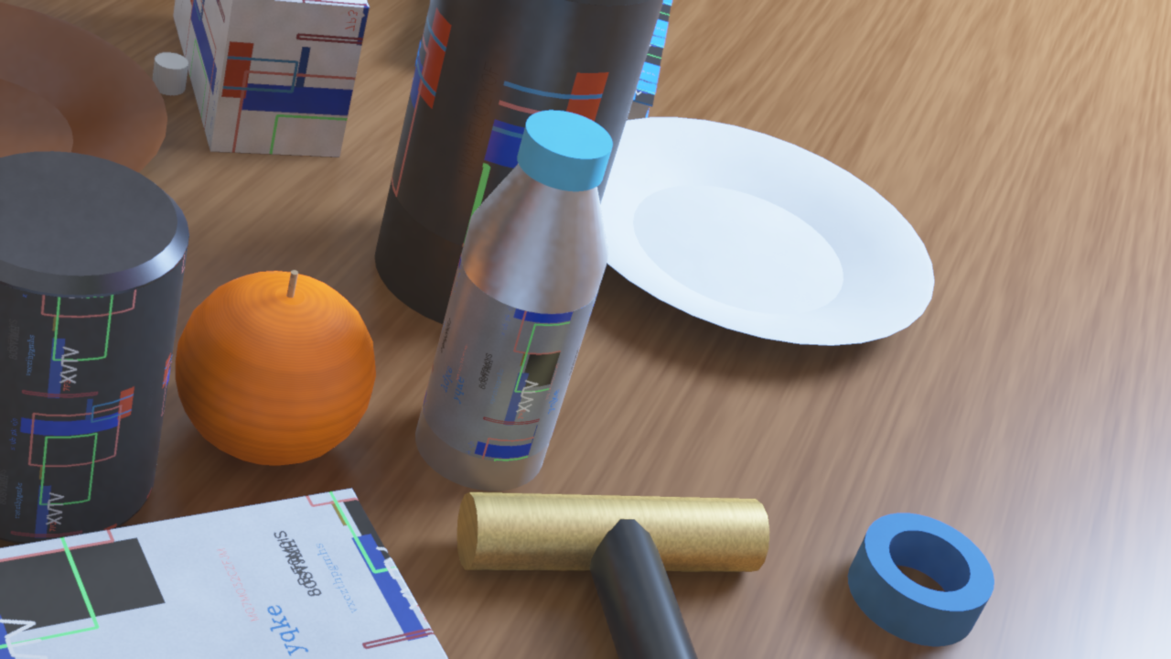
the plate seen at (759, 235) further from lens than the hammer seen at (617, 552)
True or false?
True

What's the range from the camera to point (709, 219)?
820mm

How much extra depth does point (678, 174) have over the bottle seen at (519, 309)?
261mm

distance camera point (284, 400)
571mm

How far does the camera sit from point (813, 37)?
1033mm

